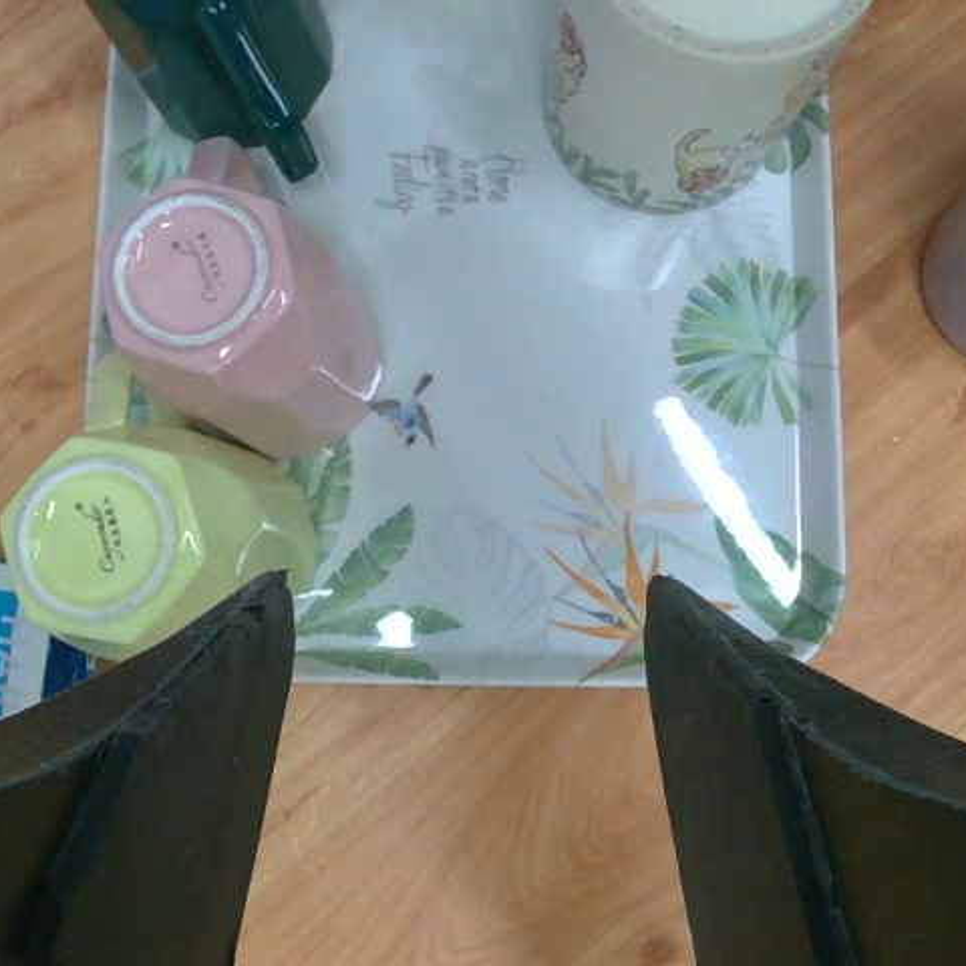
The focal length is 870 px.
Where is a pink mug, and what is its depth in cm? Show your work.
Pixel: (242, 327)
Edge pixels: (154, 393), (323, 244)
Size in the image = √((323 − 154)² + (393 − 244)²) = 225 px
True size ≈ 7.1 cm
Depth = focal length × true size ÷ size in the image = 870 × 7.1 ÷ 225 = 27.5 cm
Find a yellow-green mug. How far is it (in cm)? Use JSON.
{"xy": [153, 514], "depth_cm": 25.2}
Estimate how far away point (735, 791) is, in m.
0.10
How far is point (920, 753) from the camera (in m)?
0.08
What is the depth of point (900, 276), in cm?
37.6
